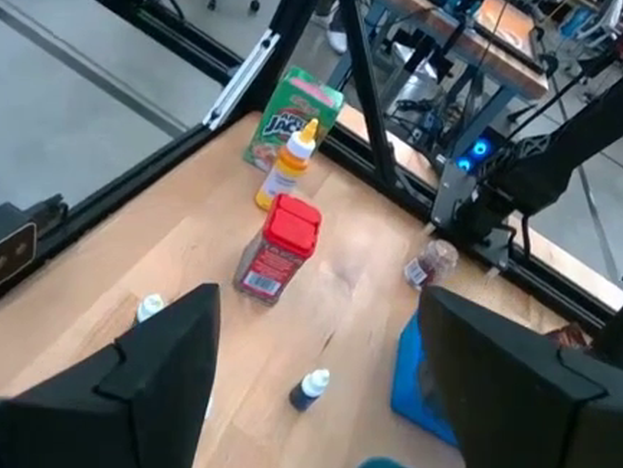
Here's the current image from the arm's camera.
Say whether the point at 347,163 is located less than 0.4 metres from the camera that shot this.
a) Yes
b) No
b
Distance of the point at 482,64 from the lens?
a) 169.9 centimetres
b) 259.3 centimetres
a
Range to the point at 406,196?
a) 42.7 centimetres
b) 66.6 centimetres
b
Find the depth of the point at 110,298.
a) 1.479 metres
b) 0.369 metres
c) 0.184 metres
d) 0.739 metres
b
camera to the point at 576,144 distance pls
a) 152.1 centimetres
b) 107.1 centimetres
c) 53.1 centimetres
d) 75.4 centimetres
c
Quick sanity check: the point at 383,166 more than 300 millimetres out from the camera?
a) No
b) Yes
b
